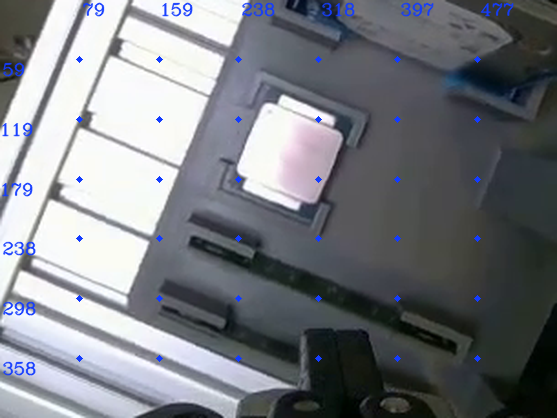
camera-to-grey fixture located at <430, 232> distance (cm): 35.8
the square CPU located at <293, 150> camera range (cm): 34.1
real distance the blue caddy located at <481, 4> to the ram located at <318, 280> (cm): 17.9
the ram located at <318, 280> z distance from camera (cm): 36.1
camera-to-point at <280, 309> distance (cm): 36.4
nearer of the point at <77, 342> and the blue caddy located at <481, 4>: blue caddy located at <481, 4>
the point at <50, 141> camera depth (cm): 36.3
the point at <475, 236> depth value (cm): 35.8
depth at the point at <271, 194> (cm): 34.5
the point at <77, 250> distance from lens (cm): 36.9
